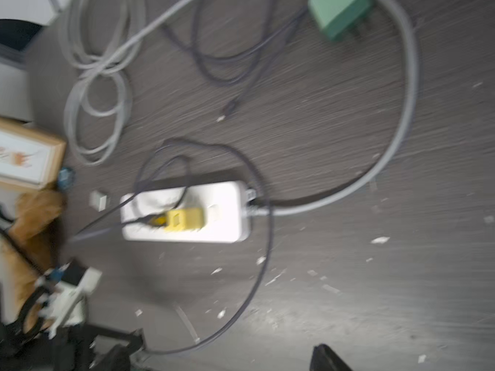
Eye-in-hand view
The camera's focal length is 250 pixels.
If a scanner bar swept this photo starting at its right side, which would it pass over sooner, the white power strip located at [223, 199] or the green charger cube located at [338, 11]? the green charger cube
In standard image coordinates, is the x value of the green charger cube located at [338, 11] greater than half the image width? yes
